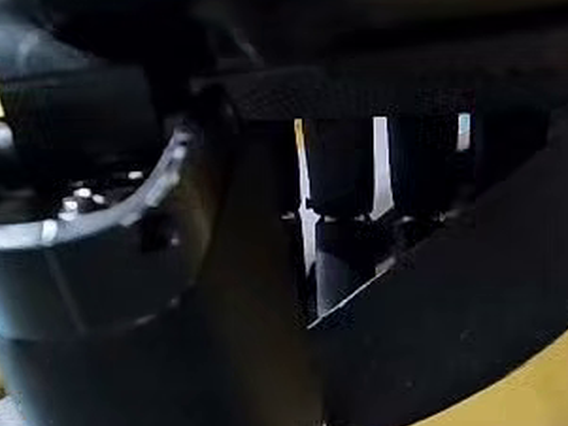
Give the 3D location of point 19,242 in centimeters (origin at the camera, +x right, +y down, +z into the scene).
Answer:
(-2.4, 0.3, 5.6)

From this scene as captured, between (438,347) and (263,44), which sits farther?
(438,347)

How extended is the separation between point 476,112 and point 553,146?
28 millimetres

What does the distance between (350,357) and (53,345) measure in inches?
2.01

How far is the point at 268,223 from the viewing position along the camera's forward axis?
0.224 ft

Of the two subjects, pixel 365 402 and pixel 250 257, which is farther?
pixel 365 402

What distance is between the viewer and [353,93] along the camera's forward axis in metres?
0.063

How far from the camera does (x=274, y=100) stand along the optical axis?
2.55 inches

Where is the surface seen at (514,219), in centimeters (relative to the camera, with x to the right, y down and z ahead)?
(3.8, 0.1, 9.1)

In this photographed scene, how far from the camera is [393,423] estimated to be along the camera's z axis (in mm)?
98

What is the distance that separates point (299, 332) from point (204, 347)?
17 millimetres

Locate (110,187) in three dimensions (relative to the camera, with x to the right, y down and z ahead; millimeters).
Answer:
(-17, -2, 61)

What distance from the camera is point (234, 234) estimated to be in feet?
0.205

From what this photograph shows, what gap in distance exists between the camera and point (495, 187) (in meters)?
0.091

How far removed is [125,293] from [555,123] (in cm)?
7.2

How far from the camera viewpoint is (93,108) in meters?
0.059

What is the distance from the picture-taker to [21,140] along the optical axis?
0.201 feet

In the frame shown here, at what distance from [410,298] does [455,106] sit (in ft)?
0.123

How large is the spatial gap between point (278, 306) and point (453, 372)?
4.3 cm

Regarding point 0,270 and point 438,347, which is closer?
point 0,270

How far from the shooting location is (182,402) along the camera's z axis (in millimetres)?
63
